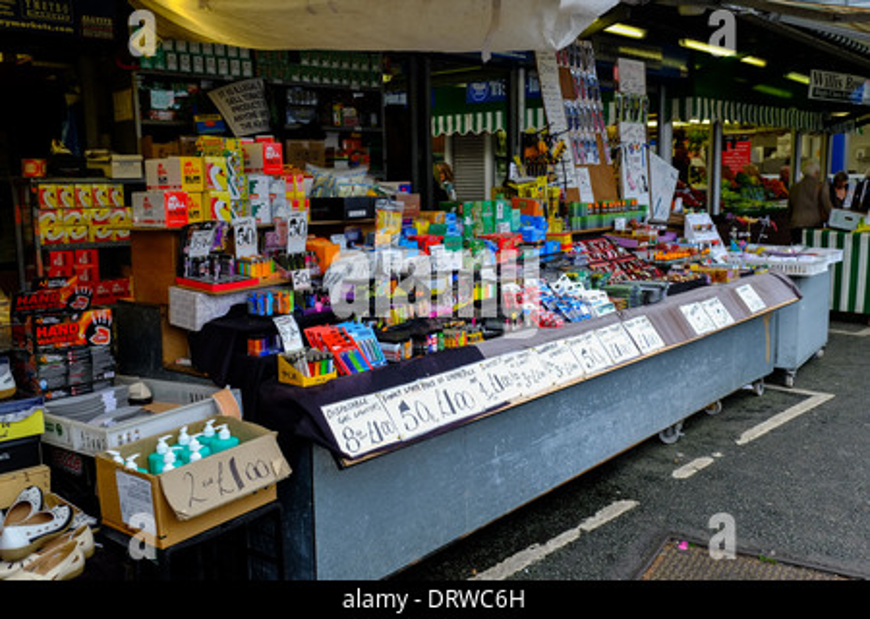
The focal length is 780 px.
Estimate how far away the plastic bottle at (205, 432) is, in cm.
319.7
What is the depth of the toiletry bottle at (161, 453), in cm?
291.4
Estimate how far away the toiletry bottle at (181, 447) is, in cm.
308.2
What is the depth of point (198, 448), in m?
3.067
